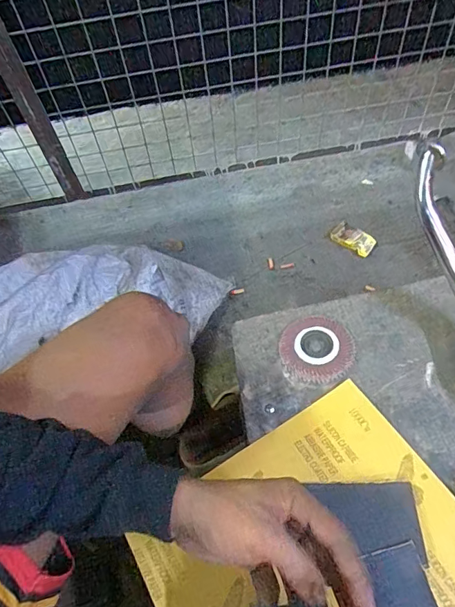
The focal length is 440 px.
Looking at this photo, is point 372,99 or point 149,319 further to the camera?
point 372,99

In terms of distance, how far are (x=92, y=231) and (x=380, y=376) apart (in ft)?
3.56

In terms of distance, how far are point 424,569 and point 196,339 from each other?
69.9 cm

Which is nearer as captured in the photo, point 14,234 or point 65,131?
point 65,131

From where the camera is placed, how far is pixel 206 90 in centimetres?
106.7

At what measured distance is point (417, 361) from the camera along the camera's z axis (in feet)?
1.64

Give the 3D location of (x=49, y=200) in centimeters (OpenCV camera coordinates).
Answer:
(-50.0, -28.8, 123.7)

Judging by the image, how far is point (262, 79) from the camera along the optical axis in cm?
105.8

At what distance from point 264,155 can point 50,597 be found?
1135mm

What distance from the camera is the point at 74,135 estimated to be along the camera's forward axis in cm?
113.5

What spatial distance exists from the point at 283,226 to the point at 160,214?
0.39 meters

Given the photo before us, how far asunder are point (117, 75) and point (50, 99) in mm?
173

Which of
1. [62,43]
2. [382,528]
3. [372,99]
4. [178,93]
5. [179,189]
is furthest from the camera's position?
[179,189]

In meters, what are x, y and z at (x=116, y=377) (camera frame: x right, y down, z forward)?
(-0.106, 0.071, 0.419)

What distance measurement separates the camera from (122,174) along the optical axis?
1266mm

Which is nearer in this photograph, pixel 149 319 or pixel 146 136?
pixel 149 319

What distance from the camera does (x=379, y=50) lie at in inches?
41.48

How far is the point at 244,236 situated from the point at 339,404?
838 mm

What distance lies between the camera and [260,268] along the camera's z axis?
1.17 m

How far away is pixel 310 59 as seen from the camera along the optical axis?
1014 mm

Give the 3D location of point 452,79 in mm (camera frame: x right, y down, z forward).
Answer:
(587, -583, 1150)

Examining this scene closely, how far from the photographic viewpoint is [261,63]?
0.98 metres

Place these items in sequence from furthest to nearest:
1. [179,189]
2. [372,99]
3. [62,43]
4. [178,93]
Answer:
[179,189] > [372,99] > [178,93] > [62,43]
